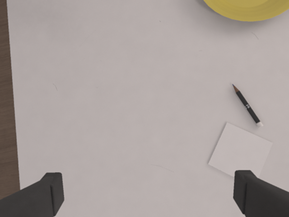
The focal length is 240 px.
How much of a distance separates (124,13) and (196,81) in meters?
0.204

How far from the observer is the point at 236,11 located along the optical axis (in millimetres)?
451

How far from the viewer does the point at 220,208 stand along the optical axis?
386mm

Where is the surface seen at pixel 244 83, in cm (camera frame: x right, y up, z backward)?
(17.5, 4.4, -42.9)

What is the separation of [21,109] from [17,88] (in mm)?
47

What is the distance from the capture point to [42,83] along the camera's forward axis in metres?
0.482

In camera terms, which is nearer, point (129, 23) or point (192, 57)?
point (192, 57)

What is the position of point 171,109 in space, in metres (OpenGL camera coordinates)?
(0.048, -0.002, -0.435)

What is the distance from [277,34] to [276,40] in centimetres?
1.4

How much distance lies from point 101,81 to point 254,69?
28.0cm

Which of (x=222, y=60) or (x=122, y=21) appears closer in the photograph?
(x=222, y=60)

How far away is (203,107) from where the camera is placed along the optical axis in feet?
1.404

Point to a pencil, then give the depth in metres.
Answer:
(247, 107), 0.410 metres

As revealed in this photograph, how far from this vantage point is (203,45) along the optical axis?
45.6cm

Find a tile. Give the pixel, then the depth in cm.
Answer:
(239, 151), 40.0 cm

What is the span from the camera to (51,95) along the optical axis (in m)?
0.473

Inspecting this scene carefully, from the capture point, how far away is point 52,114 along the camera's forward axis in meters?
0.463

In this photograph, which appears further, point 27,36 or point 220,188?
point 27,36

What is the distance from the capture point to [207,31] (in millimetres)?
462
